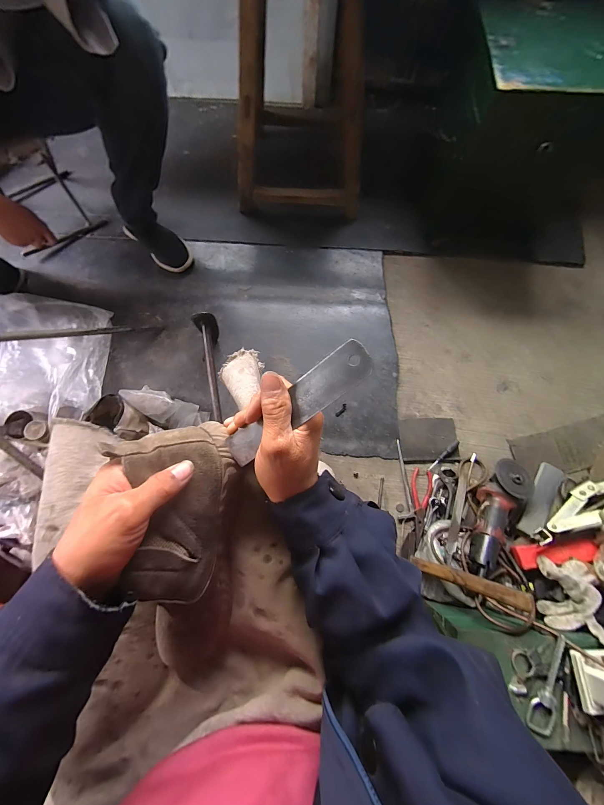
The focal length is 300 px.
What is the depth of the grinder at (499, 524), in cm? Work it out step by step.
Endpoints: (519, 465), (469, 568)
Real span ≈ 26.1 cm
Span in the image = sqrt((519 - 469)^2 + (568 - 465)^2) = 114 px
Distance = focal length * real span / span in the image = 300 * 26.1 / 114 = 68.7 cm
